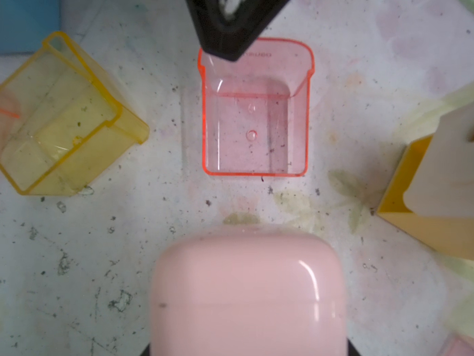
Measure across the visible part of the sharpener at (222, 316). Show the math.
Physical size ≈ 4.9 cm
Edge pixels: (151, 316), (345, 316)
Size in the image = 345 - 151 = 194 px
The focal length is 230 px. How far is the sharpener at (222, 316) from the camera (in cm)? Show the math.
Distance = focal length × physical size / size in the image = 230 × 4.9 / 194 = 5.8 cm
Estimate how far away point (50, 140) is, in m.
0.134
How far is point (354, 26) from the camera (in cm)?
14.6
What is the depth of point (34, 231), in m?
0.131
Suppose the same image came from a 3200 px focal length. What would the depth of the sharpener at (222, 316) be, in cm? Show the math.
Distance = focal length × physical size / size in the image = 3200 × 4.9 / 194 = 80.8 cm
